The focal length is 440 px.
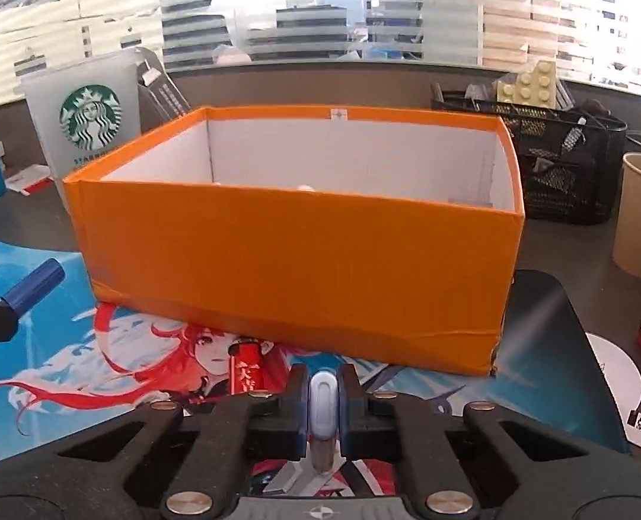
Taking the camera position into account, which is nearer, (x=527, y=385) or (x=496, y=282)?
(x=496, y=282)

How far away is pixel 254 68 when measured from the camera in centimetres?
52.0

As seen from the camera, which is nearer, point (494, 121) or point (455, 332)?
point (455, 332)

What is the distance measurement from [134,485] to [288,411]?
0.138 feet

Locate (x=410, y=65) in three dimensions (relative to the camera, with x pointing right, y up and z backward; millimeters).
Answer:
(104, 226, -473)

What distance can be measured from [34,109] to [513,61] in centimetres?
54.6

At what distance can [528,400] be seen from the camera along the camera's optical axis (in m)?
0.22

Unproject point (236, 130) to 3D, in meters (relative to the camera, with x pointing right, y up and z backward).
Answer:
(-0.083, 0.129, -0.422)

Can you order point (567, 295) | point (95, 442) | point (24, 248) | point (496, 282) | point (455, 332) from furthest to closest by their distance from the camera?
1. point (24, 248)
2. point (567, 295)
3. point (455, 332)
4. point (496, 282)
5. point (95, 442)

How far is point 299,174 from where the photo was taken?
429mm

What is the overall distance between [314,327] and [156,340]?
112 millimetres

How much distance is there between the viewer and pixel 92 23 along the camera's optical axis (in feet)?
1.76

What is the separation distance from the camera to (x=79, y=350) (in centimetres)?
27.2

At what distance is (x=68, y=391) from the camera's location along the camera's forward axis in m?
0.24

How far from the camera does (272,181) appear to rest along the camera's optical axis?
1.454 ft

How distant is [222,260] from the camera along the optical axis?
0.25 metres

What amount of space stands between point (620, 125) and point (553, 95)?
8.5 centimetres

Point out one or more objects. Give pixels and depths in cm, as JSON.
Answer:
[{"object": "small white lighter", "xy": [321, 409], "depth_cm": 11.2}, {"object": "orange cardboard box", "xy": [299, 255], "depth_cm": 22.9}]
